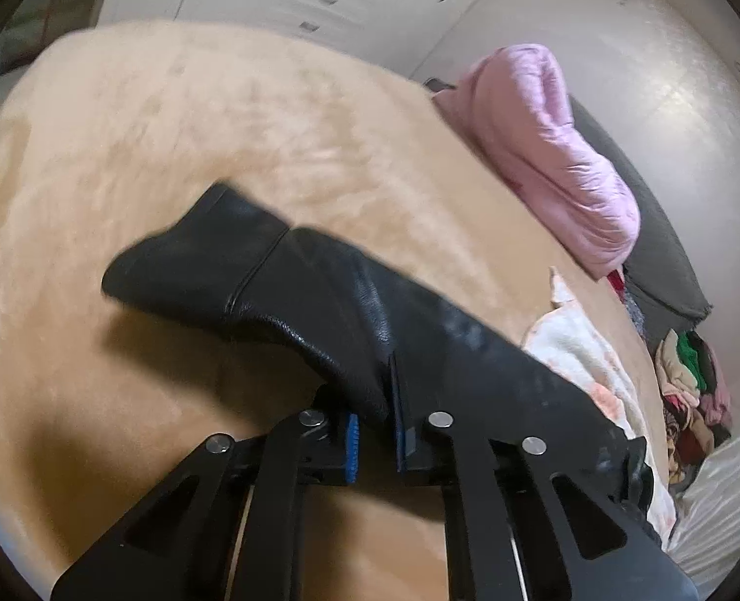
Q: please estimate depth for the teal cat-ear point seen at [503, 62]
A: not visible
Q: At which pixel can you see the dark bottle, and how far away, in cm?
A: not in view
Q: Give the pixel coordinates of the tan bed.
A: [179, 146]
